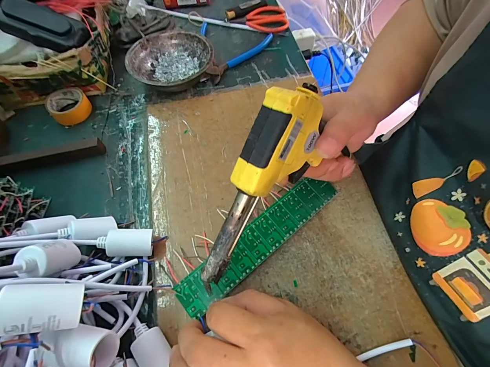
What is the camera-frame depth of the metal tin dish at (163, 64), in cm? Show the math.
Opposite edges: (124, 60), (213, 60)
Real span across the line of sight ≈ 13.8 cm
Span in pixels = 213 − 124 = 89 px
Focal length ≈ 270 px
Depth = focal length × real span ÷ span in pixels = 270 × 13.8 ÷ 89 = 41.9 cm
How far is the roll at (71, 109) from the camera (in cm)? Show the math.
Opposite edges: (45, 106), (92, 106)
Real span across the line of sight ≈ 7.0 cm
Span in pixels = 92 − 45 = 47 px
Depth = focal length × real span ÷ span in pixels = 270 × 7.0 ÷ 47 = 40.2 cm
